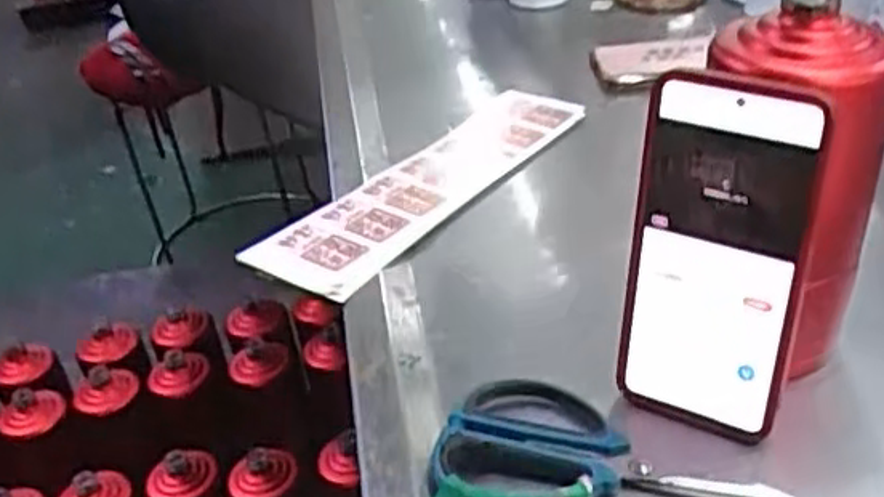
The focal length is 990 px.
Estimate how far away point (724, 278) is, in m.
0.453
